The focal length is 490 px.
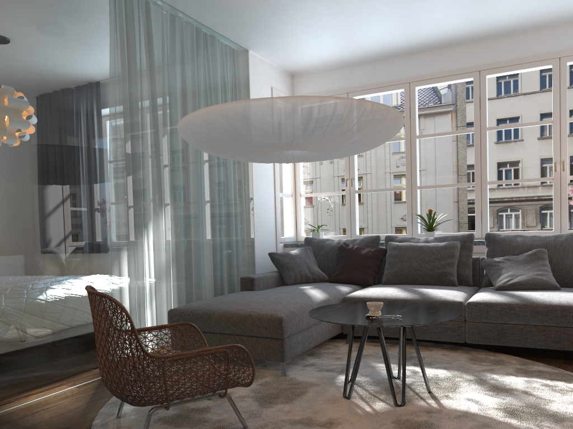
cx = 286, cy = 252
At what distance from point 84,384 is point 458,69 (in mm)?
4409

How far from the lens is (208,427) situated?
2.39 metres

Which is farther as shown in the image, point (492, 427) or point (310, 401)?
point (310, 401)

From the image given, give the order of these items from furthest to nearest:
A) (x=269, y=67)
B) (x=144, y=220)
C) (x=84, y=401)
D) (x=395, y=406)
1. (x=269, y=67)
2. (x=144, y=220)
3. (x=84, y=401)
4. (x=395, y=406)

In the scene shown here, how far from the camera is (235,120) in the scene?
2.67 metres

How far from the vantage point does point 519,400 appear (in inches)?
104

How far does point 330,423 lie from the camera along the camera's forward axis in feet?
7.90

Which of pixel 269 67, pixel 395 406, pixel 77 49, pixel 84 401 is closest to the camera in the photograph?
pixel 395 406

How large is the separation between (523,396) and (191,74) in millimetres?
3451

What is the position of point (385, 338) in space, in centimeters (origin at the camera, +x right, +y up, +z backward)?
(86, -75, -428)

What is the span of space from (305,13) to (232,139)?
1.96 metres

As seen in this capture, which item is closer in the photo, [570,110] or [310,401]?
[310,401]

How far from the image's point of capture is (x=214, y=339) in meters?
3.45

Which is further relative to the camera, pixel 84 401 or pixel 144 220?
pixel 144 220

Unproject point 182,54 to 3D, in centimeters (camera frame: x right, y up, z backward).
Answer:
(-86, 163, -409)

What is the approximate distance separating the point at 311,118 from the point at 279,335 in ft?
4.54

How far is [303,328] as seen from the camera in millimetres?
3434

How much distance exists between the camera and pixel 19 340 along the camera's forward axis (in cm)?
282

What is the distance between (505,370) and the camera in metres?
3.18

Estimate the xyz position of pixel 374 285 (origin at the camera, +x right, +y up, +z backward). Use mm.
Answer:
(825, -314, -4632)

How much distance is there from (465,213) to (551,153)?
10575 mm

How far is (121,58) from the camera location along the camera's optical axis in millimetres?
3500

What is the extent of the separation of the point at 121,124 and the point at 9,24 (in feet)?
2.97
